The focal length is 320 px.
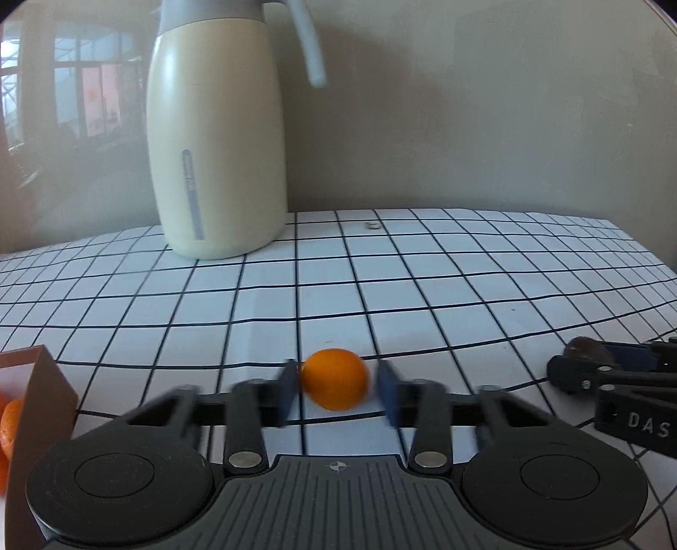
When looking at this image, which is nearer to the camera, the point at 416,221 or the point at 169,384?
the point at 169,384

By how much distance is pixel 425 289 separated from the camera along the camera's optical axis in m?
0.244

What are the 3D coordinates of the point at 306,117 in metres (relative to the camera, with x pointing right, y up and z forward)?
(-0.036, 0.201, 0.325)

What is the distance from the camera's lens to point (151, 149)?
22.4cm

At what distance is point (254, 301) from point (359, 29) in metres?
0.321

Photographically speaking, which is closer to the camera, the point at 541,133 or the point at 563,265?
the point at 563,265

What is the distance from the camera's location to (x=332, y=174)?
369 millimetres

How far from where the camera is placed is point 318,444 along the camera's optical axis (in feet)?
0.456

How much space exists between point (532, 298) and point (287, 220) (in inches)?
10.46

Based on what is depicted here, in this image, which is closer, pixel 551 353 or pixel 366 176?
pixel 551 353

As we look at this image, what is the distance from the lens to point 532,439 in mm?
60

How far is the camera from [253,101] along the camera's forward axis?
21.7cm

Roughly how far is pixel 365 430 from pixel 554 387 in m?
0.124

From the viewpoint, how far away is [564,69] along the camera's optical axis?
0.952 ft

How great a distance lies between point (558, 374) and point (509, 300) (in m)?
0.090

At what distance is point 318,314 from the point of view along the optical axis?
21.8cm

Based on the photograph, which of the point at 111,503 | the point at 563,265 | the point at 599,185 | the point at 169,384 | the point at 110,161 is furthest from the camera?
the point at 599,185

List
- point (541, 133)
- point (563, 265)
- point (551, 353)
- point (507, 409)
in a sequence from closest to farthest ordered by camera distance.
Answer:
point (507, 409) < point (551, 353) < point (563, 265) < point (541, 133)

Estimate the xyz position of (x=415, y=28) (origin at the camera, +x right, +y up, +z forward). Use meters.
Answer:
(0.092, 0.313, 0.270)

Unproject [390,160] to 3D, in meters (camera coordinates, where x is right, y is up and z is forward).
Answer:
(0.065, 0.162, 0.366)

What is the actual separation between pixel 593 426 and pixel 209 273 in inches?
12.19

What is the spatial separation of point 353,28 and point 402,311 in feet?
1.048

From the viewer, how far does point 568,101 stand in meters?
0.320
